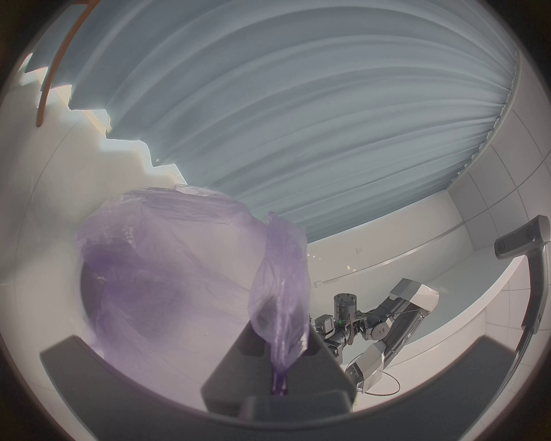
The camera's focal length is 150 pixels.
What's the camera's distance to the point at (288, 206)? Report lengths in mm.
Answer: Approximately 1066 mm.
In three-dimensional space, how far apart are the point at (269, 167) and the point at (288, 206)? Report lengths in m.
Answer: Approximately 0.406 m.
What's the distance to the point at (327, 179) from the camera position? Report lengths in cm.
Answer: I'd estimate 87.8 cm.
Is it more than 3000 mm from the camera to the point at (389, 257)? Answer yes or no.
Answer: No.
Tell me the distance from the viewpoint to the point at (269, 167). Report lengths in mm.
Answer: Close to 714 mm.
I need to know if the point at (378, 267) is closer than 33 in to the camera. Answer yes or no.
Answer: No.
